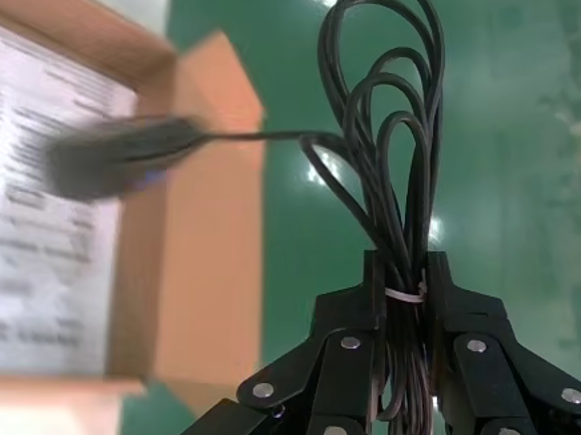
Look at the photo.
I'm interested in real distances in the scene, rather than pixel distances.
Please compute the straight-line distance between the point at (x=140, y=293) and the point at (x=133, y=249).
28 millimeters.
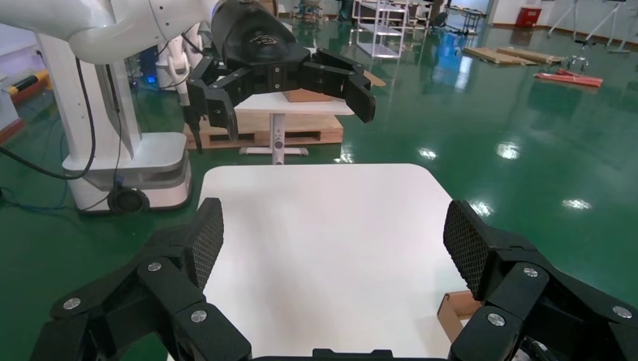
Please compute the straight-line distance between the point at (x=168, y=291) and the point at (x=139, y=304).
12 millimeters.
